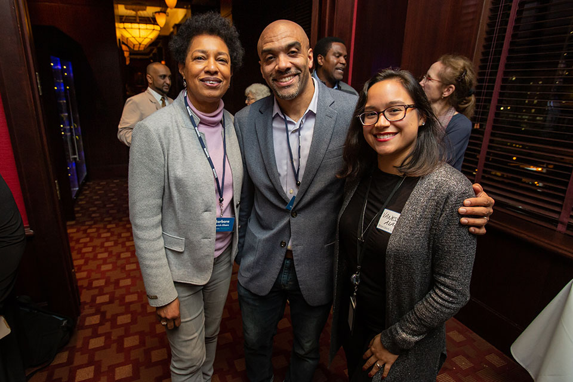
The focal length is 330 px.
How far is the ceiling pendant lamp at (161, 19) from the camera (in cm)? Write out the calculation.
Edge pixels: (160, 10), (160, 27)
Actual size ≈ 35.9 cm
Apparent size = 27 - 10 = 17 px
Depth = focal length · actual size / apparent size = 330 · 35.9 / 17 = 696.9 cm
